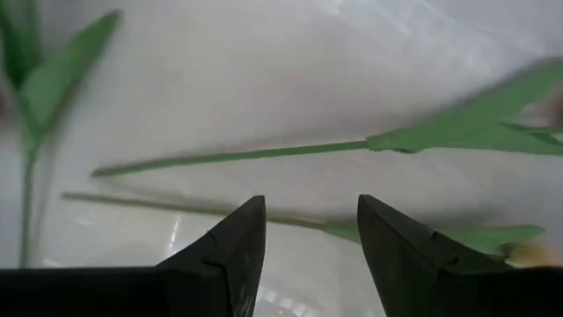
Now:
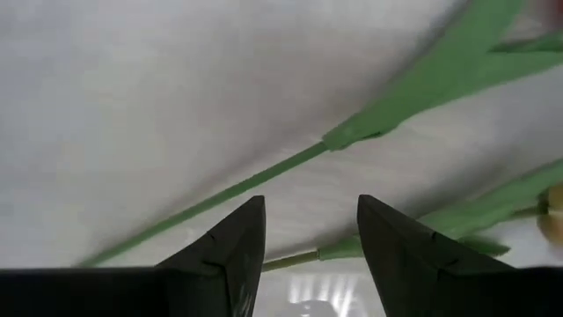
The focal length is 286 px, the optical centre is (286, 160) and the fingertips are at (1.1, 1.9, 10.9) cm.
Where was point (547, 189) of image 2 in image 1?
[515, 247]
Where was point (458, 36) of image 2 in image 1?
[487, 106]
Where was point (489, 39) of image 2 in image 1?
[505, 114]
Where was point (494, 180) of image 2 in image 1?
[477, 225]
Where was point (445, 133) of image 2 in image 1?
[452, 173]
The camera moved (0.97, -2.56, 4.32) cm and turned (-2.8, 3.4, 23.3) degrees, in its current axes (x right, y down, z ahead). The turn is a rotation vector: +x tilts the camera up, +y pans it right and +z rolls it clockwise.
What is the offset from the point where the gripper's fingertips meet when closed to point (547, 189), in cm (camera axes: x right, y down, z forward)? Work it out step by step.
In image 1: (515, 247)
Lens distortion: small
Corrected for the turn = (515, 247) rotated by (2.8, -3.4, -23.3) degrees = (499, 140)
Parallax in y = 140 - 189 = -49 px
Pixels from centre = 140 - 160 = -20 px
Depth = (focal length * move down - pixels from centre * move ahead) / parallax = (286 * (-2.56) - (-20) * 4.32) / (-49) = (-732.16 - (-86.4)) / (-49) = -645.76 / (-49) = 13.2 cm
Right of the camera: about 12.3 cm
Down from the camera: about 1.4 cm
From the fingertips = (right, down, depth) - fingertips = (12.3, 1.4, 13.2) - (1.1, 1.9, 10.9) = (11.2, -0.5, 2.3) cm
Between the fingers? no
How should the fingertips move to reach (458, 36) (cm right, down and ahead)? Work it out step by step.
In image 1: (487, 106)
Lens distortion: small
Corrected for the turn = (487, 106) rotated by (2.8, -3.4, -23.3) degrees = (427, 23)
Parallax in x = 427 - 458 = -31 px
Pixels from centre = 427 - 286 = 141 px
Depth = (focal length * move right - pixels from centre * move ahead) / parallax = (286 * 0.97 - 141 * 4.32) / (-31) = (277.42 - 609.12) / (-31) = -331.7 / (-31) = 10.7 cm
Right of the camera: about 6.6 cm
Down from the camera: about -4.7 cm
From the fingertips = (right, down, depth) - fingertips = (6.6, -4.7, 10.7) - (1.1, 1.9, 10.9) = (5.5, -6.6, -0.2) cm
Between the fingers? no
